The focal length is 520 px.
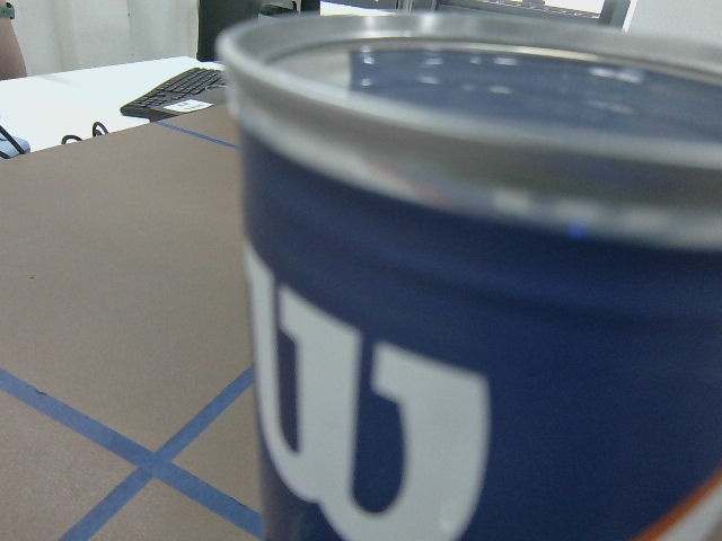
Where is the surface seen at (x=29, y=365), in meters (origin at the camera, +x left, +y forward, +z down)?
(0.189, 0.297, 0.053)

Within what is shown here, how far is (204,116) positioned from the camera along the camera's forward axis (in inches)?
29.02

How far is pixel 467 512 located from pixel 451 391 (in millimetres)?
32

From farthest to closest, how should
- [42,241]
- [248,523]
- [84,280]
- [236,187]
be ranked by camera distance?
[236,187], [42,241], [84,280], [248,523]

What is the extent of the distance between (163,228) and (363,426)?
1.164ft

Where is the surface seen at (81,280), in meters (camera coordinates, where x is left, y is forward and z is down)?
(0.200, 0.374, 0.005)

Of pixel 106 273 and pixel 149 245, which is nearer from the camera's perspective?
pixel 106 273

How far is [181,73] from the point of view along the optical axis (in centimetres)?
134.1

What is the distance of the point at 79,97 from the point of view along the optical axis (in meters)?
1.105

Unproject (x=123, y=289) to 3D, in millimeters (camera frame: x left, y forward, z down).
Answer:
(168, 371, 12)

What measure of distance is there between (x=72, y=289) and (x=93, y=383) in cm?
10.2

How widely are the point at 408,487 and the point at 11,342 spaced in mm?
281

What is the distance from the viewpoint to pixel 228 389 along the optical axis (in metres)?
0.300

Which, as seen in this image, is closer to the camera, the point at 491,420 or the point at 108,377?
the point at 491,420

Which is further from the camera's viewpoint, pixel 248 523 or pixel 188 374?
pixel 188 374

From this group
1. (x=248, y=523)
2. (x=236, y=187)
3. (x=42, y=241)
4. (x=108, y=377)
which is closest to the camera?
(x=248, y=523)

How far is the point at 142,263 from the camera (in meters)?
0.402

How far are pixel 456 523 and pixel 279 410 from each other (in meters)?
0.075

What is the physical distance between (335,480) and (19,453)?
18.3 cm

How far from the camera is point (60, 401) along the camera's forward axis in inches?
10.94

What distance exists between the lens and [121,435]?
0.866 ft

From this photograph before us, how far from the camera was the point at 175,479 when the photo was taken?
246 mm

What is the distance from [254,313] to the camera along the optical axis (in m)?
0.344
